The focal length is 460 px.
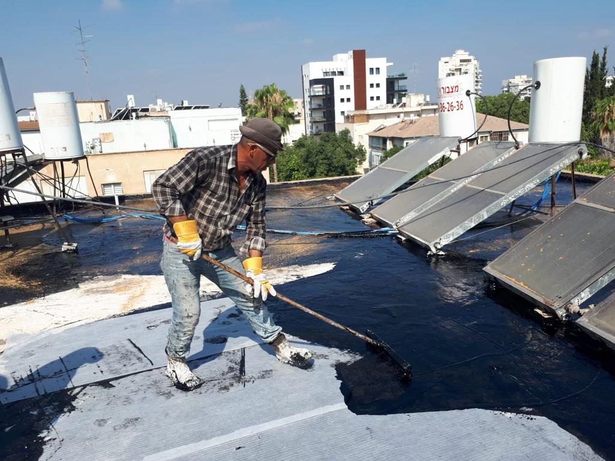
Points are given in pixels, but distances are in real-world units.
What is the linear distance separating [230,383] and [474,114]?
8.34 meters

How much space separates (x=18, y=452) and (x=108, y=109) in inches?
1573

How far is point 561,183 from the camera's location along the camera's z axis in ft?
38.9

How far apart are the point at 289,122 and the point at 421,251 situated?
3091 cm

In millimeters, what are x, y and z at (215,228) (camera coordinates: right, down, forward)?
(-703, -16, 3502)

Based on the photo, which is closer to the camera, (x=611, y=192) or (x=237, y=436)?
(x=237, y=436)

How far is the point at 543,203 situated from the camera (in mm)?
9859

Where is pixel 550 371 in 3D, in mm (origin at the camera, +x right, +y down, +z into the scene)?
(1895, 1098, 3580)

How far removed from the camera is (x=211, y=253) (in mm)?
3619

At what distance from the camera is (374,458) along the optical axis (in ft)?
8.99

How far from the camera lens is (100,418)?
3256 millimetres

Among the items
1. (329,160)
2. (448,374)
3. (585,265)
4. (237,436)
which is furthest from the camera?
(329,160)

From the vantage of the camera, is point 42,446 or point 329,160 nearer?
point 42,446

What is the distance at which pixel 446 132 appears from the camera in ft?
33.7

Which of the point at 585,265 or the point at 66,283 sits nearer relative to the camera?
the point at 585,265

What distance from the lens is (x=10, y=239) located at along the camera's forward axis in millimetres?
9289

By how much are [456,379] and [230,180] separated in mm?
2296

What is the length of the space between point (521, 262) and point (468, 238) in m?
2.58

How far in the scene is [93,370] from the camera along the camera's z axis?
3.93m

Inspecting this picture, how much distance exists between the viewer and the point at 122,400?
11.3 feet

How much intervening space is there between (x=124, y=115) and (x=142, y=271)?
80.4ft

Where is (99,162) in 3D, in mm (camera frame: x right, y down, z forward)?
(-8010, -2631, 17719)

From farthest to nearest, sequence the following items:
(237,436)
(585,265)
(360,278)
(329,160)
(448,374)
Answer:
(329,160) → (360,278) → (585,265) → (448,374) → (237,436)
